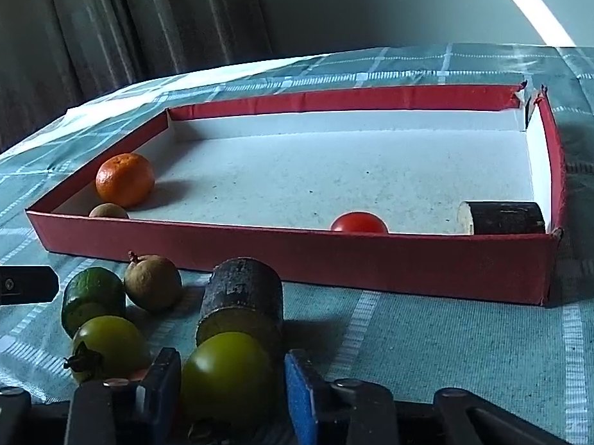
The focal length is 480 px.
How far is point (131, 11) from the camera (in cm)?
106.8
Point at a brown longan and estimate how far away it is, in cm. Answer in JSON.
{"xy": [151, 281], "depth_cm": 23.1}
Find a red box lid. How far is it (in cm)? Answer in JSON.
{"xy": [301, 244], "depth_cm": 21.1}
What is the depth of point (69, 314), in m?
0.217
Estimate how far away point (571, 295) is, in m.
0.168
